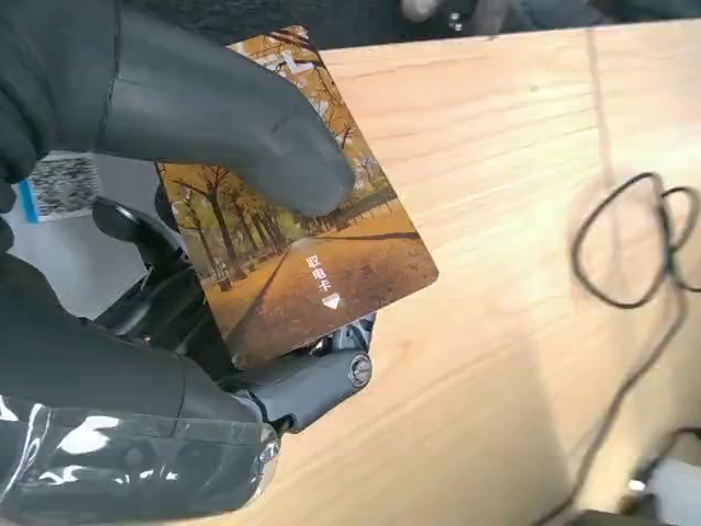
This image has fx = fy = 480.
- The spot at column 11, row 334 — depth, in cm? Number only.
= 6.4
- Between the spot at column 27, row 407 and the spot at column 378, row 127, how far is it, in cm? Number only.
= 21.8
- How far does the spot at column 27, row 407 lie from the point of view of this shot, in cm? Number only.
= 6.3
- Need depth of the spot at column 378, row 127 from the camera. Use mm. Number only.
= 252
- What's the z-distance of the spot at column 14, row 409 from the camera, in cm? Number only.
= 6.2
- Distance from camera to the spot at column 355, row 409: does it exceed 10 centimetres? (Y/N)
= Y
